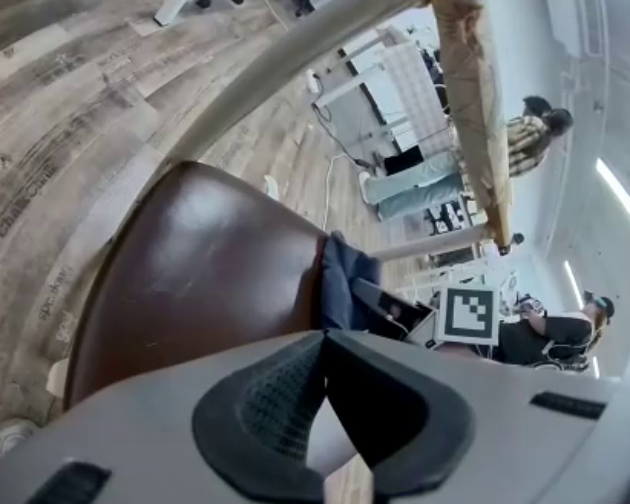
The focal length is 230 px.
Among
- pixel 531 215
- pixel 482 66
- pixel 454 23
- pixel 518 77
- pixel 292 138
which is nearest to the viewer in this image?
pixel 454 23

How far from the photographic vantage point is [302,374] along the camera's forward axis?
0.094 metres

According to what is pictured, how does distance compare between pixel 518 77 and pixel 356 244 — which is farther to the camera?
pixel 518 77

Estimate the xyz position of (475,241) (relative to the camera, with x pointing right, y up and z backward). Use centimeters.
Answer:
(24.8, 1.2, -31.3)

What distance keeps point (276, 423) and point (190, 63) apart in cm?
104.4

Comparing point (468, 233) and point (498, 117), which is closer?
point (498, 117)

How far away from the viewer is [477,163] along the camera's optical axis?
0.230m

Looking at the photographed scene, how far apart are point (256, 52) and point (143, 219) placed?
1360mm

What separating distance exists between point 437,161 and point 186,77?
153.0 centimetres

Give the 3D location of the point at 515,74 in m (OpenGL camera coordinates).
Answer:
(2.719, 2.315, -1.926)

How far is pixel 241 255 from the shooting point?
0.221m

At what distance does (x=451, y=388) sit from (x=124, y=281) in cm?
18.9

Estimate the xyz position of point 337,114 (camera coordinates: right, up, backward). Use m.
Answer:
(0.189, 1.150, -1.714)

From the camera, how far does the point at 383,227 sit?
1956mm

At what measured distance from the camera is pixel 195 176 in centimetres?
19.4

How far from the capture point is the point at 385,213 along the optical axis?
1.787 m

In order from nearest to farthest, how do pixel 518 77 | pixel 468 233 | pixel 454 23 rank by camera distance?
pixel 454 23 → pixel 468 233 → pixel 518 77

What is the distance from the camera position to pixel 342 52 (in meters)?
2.369

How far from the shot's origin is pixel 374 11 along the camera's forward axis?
0.258ft

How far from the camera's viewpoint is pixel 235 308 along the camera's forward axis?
20.5 centimetres

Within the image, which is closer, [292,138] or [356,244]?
[292,138]

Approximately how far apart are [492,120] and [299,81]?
1.535m

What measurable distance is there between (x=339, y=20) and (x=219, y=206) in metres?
0.179
